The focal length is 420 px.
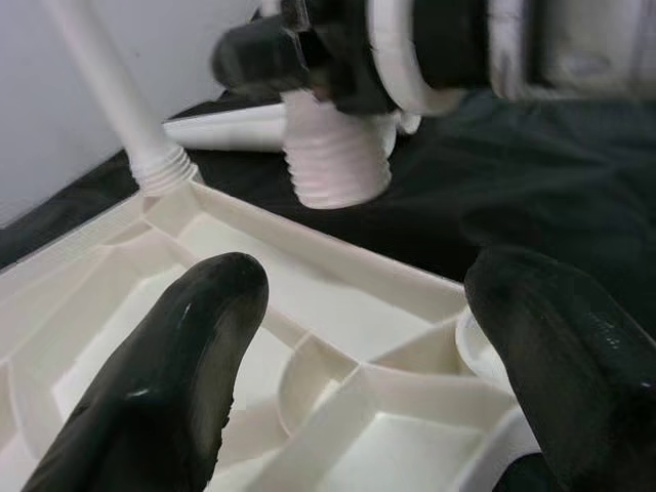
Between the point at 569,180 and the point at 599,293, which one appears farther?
the point at 569,180

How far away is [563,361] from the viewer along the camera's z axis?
6.6cm

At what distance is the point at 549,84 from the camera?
4.26 inches

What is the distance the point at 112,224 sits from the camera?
0.289 m

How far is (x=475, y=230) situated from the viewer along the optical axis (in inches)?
10.06

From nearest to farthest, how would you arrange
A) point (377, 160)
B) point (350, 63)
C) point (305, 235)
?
point (350, 63), point (377, 160), point (305, 235)

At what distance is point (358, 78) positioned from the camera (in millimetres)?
131

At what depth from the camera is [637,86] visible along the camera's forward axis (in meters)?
0.102

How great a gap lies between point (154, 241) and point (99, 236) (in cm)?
4.1

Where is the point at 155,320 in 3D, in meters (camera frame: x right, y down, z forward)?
(-0.028, 0.012, 0.066)

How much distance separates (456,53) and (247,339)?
93mm

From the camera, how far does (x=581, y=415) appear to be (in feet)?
0.204

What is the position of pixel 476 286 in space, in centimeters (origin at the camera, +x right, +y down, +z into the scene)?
(3.2, 0.9, 9.4)

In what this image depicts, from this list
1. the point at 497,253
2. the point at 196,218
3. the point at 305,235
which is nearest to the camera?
the point at 497,253

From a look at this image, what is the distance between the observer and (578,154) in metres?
0.297

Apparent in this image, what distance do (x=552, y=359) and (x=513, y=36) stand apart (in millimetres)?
82

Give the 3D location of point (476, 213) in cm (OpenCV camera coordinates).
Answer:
(9.3, -2.0, 27.0)

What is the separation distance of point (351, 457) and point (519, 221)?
0.573ft

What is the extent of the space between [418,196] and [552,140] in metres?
0.116

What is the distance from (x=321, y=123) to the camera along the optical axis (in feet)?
0.516

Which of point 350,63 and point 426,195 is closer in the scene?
point 350,63

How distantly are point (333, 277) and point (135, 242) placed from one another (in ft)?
0.463

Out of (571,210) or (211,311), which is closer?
(211,311)
